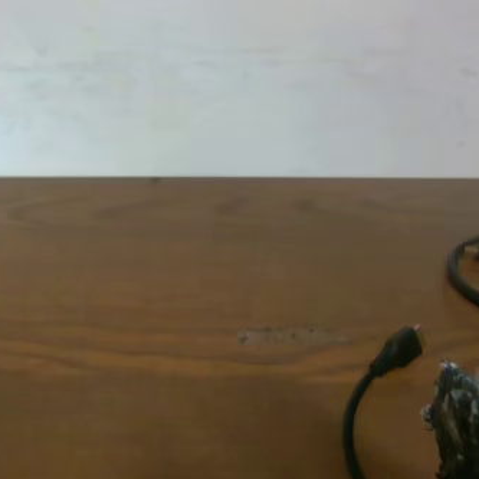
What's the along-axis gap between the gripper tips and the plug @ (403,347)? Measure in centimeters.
20.0 centimeters

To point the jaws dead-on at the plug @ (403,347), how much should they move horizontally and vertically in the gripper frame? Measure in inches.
5.9 inches right, 4.8 inches down

